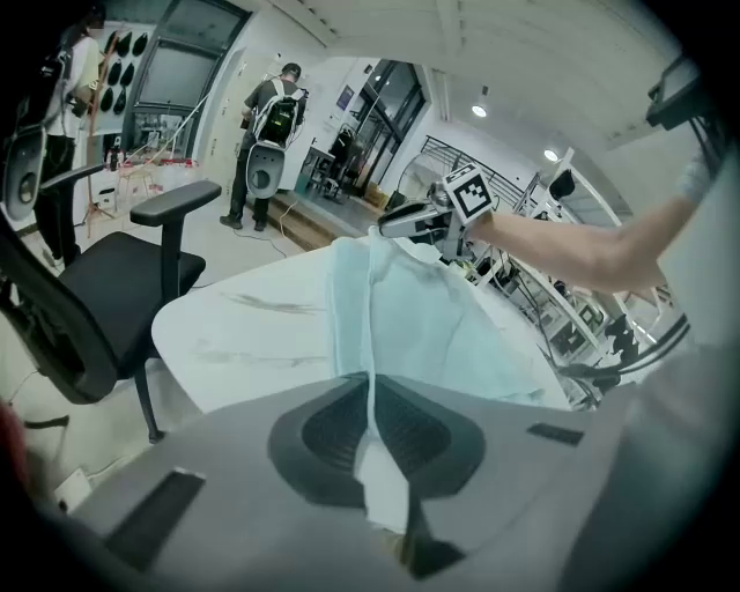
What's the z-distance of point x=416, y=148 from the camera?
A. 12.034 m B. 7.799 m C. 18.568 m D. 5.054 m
D

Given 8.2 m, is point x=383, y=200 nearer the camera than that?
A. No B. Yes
B

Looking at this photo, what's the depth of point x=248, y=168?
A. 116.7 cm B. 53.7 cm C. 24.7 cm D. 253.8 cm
A

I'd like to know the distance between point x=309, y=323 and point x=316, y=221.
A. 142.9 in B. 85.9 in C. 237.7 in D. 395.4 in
B

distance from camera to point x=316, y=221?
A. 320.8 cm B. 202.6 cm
B

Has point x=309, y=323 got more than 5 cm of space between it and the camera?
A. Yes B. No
A

